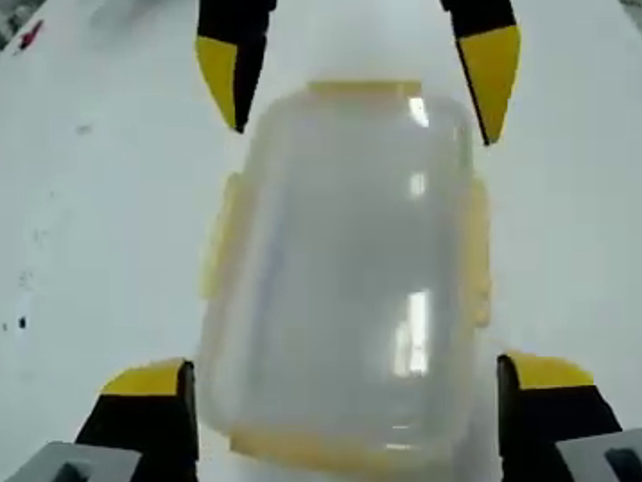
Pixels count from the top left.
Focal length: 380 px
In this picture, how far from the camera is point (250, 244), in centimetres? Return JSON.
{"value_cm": 24.1}

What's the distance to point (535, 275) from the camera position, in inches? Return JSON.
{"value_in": 7.8}

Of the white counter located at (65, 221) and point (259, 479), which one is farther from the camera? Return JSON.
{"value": "white counter located at (65, 221)"}

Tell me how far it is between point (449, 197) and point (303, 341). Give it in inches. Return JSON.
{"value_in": 4.8}

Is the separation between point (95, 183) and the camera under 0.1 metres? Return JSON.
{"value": false}

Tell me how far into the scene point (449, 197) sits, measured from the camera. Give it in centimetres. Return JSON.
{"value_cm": 22.6}

